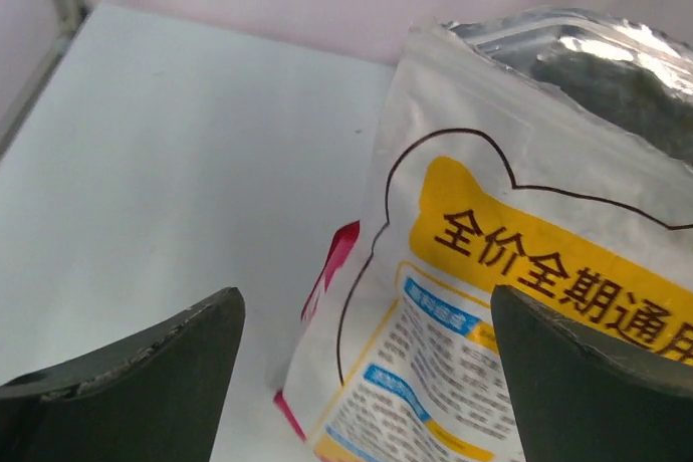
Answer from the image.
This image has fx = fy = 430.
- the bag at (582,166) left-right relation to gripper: right
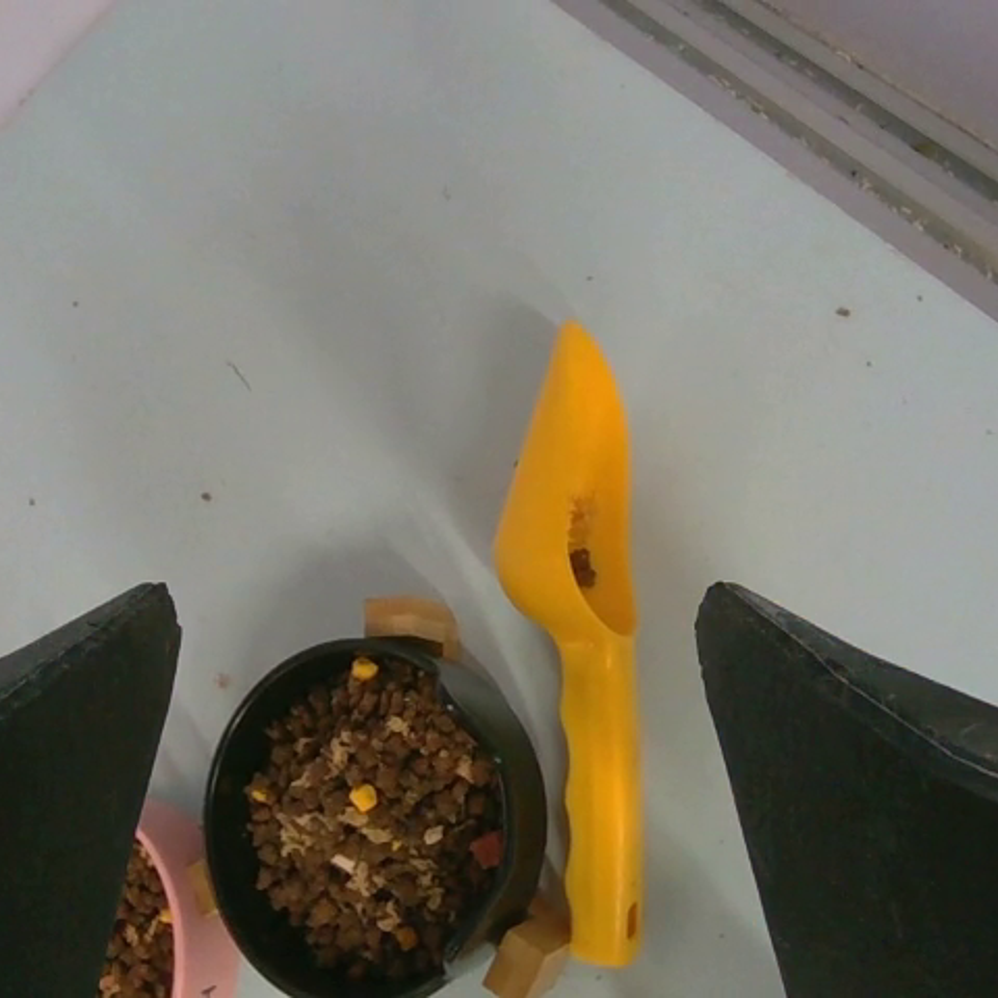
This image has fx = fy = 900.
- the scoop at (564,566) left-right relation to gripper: right
